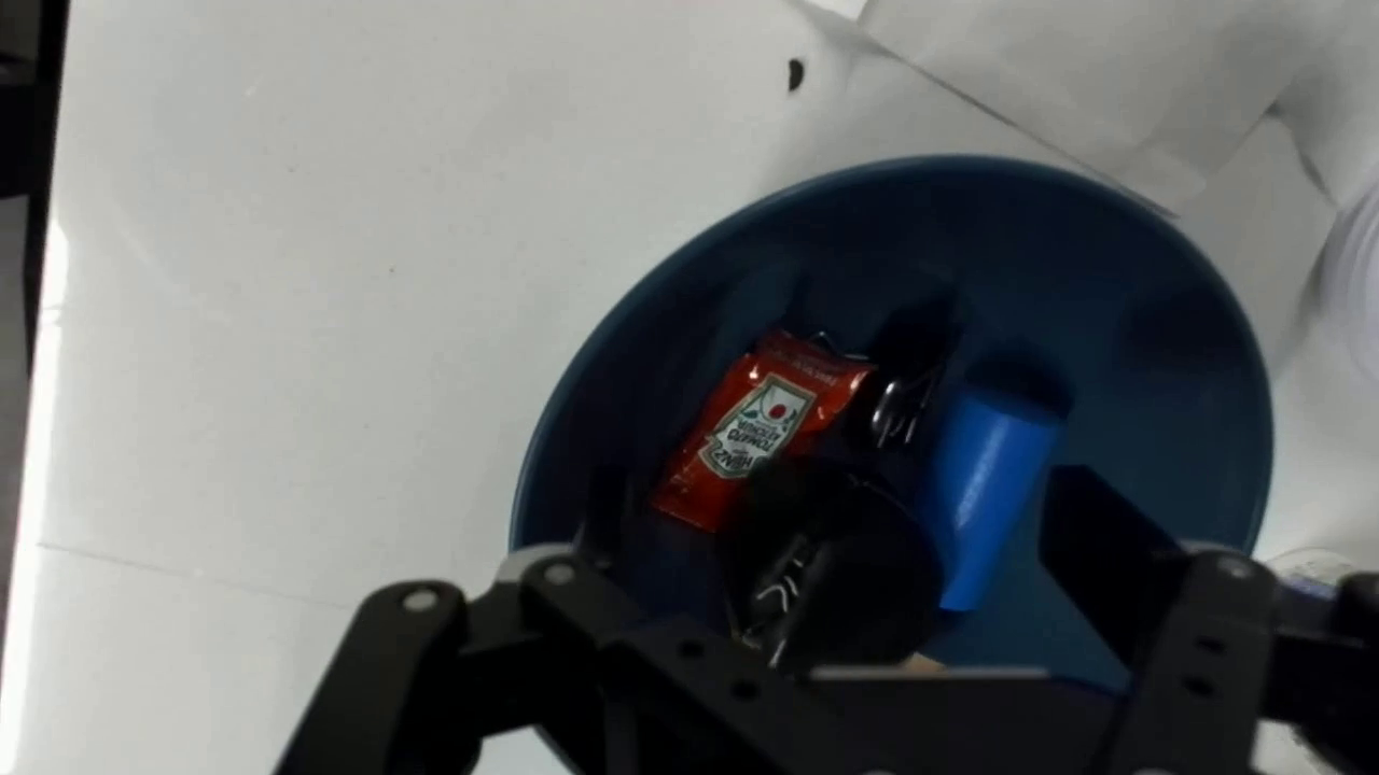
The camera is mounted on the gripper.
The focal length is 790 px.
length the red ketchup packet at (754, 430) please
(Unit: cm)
approx. 6 cm
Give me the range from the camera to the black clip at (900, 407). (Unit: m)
approx. 0.21 m
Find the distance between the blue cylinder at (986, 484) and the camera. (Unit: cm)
approx. 21 cm
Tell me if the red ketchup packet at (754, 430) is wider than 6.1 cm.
nope
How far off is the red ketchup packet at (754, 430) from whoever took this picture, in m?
approx. 0.21 m
